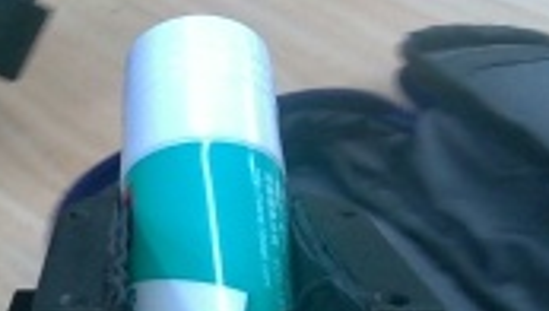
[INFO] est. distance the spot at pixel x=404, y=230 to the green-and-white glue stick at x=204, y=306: 15.3 cm
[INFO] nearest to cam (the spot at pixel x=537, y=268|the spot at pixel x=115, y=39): the spot at pixel x=537, y=268
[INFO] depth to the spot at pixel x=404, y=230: 22.2 cm
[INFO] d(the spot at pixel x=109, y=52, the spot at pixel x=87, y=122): 4.7 cm
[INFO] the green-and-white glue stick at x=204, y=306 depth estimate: 7.7 cm
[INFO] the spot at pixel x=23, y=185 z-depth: 23.6 cm
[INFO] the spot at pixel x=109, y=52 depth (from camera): 29.9 cm
